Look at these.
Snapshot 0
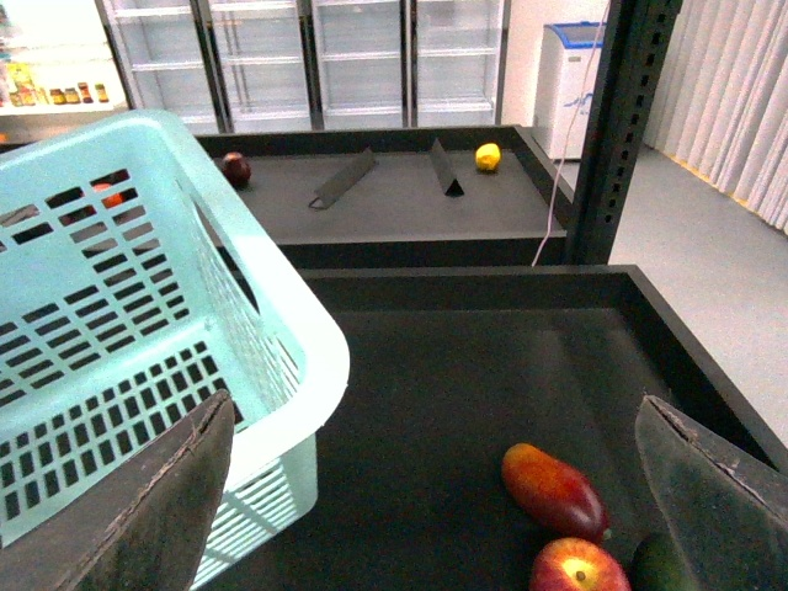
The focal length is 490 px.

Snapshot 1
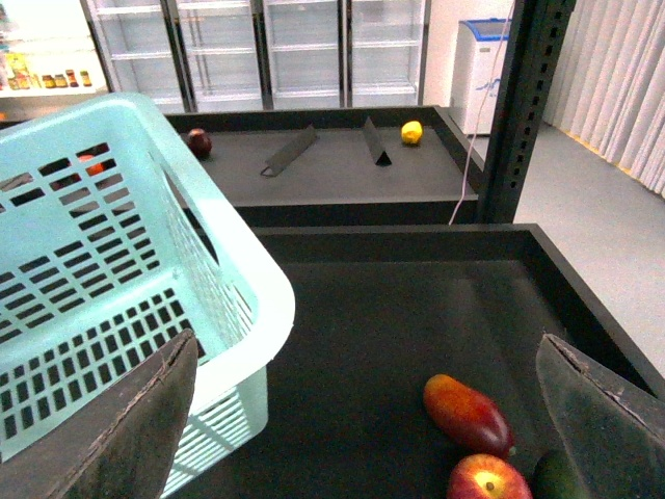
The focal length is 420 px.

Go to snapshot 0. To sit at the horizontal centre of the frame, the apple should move left.
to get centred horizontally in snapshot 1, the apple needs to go left.
